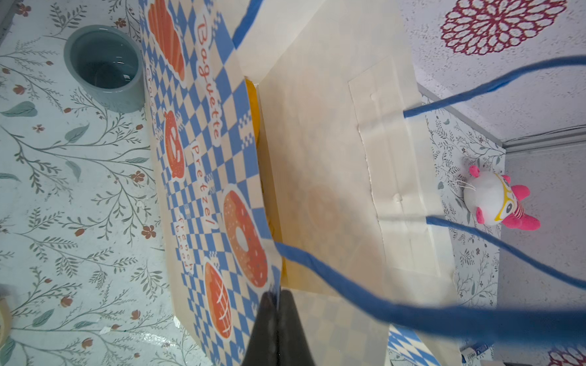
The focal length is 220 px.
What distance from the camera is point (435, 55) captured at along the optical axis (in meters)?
0.535

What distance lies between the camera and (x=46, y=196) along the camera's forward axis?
265 millimetres

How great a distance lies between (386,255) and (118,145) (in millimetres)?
363

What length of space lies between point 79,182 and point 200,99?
0.298m

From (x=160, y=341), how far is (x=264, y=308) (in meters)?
0.339

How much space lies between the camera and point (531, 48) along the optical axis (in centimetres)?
47.3

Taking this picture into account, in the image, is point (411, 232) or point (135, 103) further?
point (135, 103)

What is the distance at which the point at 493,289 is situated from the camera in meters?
0.657

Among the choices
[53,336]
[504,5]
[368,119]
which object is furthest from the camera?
[504,5]

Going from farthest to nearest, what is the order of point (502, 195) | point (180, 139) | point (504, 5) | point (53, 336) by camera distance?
1. point (502, 195)
2. point (504, 5)
3. point (53, 336)
4. point (180, 139)

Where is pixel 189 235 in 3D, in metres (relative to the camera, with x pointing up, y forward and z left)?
(-0.040, 0.178, 0.086)

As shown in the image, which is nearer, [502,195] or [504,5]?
[504,5]

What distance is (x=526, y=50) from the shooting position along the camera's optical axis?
47.9 cm

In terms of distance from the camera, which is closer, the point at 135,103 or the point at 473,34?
the point at 135,103

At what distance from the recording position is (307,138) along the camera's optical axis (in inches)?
9.36

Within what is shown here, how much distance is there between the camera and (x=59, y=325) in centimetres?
26.4

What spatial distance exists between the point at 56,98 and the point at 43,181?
10.6 centimetres

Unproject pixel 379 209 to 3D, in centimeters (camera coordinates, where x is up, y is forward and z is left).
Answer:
(-2.0, 18.1, -6.8)

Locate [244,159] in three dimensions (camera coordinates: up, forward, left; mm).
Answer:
(9, 88, 20)

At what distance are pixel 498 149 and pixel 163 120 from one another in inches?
36.28

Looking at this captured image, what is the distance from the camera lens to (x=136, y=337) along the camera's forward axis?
298 millimetres

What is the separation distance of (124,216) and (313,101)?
0.974 feet

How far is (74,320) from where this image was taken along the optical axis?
27.1 cm
